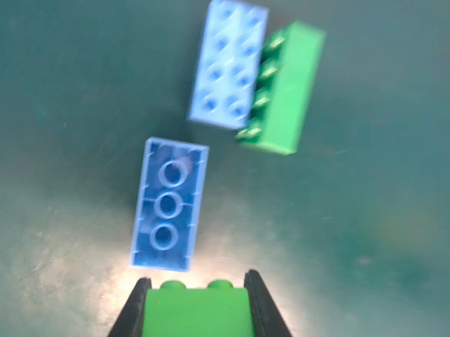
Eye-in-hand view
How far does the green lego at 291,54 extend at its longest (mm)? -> Approximately 69 mm.
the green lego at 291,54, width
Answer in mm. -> roughly 31 mm
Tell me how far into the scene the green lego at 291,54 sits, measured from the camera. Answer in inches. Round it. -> Approximately 6 in.
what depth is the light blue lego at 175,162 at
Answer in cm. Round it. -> 14 cm or so.
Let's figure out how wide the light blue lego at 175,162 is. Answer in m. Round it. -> Close to 0.03 m.
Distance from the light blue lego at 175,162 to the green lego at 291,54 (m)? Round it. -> About 0.08 m apart.
